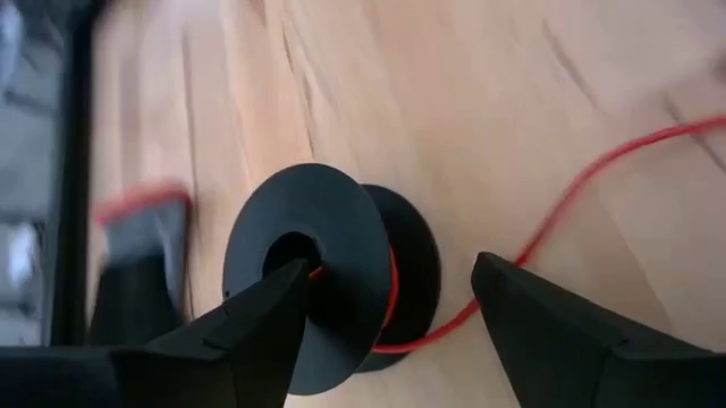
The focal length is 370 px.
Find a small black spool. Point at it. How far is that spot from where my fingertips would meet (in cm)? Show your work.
Where the fingertips would meet: pixel (399, 271), depth ≈ 11.0 cm
Small black spool: pixel (331, 221), depth ≈ 10.6 cm
Forward = object depth - fingertip depth = 10.6 - 11.0 = -0.4 cm
Right of the fingertips ≈ -2.0 cm
Down from the fingertips ≈ -1.5 cm
Distance = sqrt(forward^2 + right^2 + down^2) = sqrt((-0.4)^2 + (-2.0)^2 + (-1.5)^2) = 2.5 cm
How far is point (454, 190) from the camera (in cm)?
12.6
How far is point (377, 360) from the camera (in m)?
0.129
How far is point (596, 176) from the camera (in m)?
0.103
